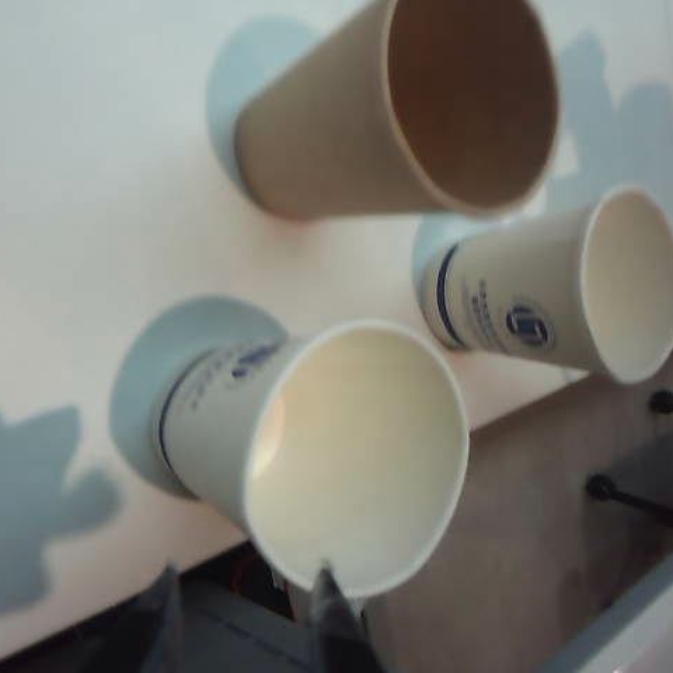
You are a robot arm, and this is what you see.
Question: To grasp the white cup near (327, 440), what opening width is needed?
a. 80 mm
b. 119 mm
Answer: a.

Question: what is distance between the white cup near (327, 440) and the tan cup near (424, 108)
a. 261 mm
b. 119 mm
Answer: b.

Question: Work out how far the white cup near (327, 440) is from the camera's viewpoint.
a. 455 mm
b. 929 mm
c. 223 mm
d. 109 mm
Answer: c.

